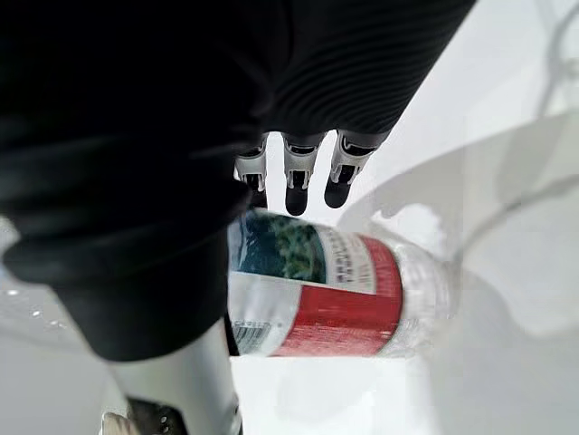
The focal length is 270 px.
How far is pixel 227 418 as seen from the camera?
0.268ft

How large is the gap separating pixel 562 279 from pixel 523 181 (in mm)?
41

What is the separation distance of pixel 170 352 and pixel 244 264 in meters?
0.05

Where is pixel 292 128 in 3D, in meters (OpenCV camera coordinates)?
(0.003, -0.027, 0.073)

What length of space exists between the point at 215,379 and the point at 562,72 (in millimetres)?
173

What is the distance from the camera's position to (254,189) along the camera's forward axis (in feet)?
0.39

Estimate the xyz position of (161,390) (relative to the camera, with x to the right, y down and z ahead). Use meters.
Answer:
(-0.030, 0.040, 0.067)

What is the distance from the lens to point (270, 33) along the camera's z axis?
44 mm

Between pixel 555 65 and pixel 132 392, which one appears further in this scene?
pixel 555 65

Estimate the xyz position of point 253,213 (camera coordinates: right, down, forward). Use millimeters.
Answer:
(-13, -7, 120)

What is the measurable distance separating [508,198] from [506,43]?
7.6 centimetres

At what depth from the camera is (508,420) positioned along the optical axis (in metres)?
0.10

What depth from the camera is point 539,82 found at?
0.372 ft

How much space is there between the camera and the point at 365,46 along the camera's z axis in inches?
1.99

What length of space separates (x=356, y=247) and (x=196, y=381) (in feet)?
0.28

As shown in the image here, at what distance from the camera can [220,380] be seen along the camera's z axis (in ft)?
0.25

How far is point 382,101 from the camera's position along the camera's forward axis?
0.219ft

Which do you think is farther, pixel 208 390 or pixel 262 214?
pixel 262 214

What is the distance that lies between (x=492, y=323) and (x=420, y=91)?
0.13 meters

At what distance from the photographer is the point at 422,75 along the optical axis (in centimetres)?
6.5

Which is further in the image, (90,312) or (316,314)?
(316,314)
